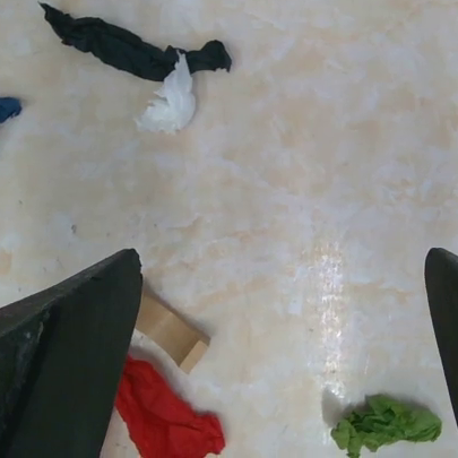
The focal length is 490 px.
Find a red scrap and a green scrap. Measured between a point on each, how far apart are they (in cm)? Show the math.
Red scrap: pixel (166, 422), depth ≈ 35.1 cm
Green scrap: pixel (385, 422), depth ≈ 37.1 cm
Difference in the image plane ≈ 16.1 cm
Depth difference = 37.1 - 35.1 = 2.0 cm
Distance = √(difference in the image plane² + depth difference²) = √(16.1² + 2.0²) = 16.2 cm
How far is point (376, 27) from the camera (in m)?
0.407
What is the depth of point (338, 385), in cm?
38.2
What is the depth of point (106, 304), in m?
0.115
